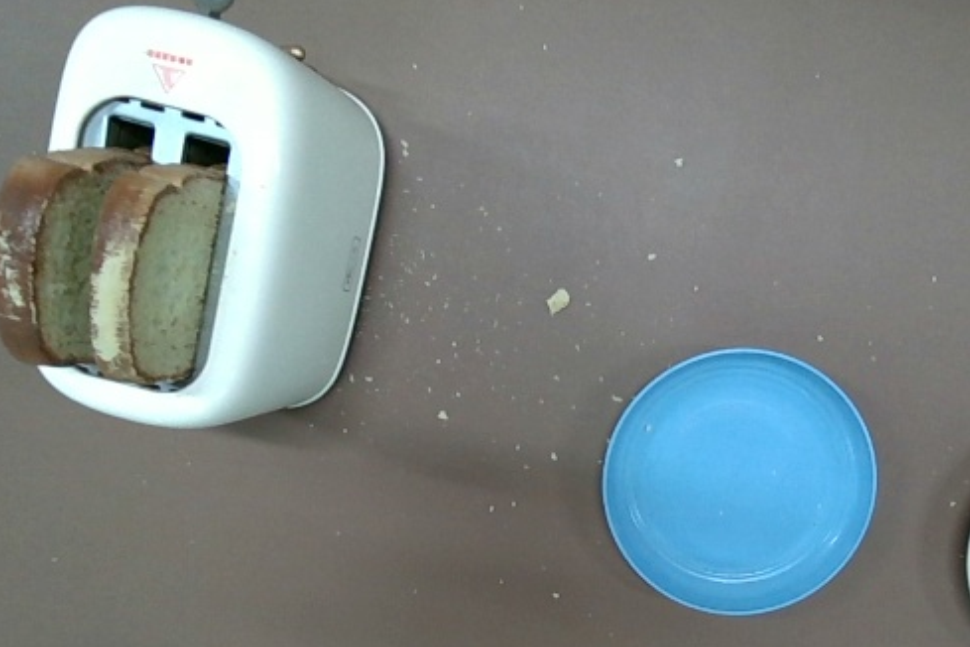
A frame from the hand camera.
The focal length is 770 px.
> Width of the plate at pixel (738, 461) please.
Around 198mm.
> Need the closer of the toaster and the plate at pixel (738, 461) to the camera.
The toaster.
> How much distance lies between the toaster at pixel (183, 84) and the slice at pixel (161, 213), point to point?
Around 90mm.
